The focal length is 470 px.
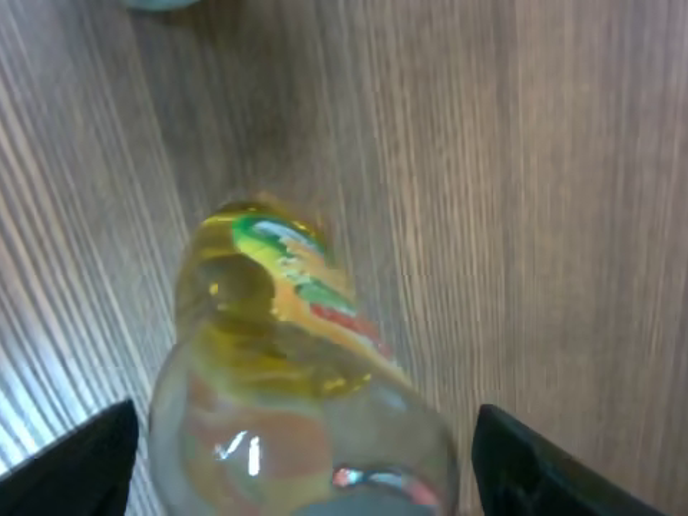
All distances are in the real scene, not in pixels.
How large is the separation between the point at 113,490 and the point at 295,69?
14.7cm

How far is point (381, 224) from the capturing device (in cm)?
20.1

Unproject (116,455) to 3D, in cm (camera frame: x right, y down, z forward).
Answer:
(-4.1, 3.6, 8.1)

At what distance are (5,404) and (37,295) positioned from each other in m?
0.05

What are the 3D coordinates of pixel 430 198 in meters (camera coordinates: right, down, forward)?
(0.037, -0.025, 0.202)

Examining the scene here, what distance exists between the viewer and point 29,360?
18.1 cm

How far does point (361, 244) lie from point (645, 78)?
142mm

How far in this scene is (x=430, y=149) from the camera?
7.69 inches

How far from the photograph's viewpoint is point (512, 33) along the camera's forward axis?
0.19 meters

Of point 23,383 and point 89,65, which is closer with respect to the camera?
point 89,65

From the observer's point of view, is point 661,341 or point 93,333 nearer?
point 93,333

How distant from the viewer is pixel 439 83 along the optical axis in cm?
18.7

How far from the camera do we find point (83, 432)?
0.07 m

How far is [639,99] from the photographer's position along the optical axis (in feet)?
0.70

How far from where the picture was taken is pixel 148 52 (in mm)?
157

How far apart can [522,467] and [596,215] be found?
0.601ft

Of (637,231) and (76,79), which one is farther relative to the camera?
(637,231)
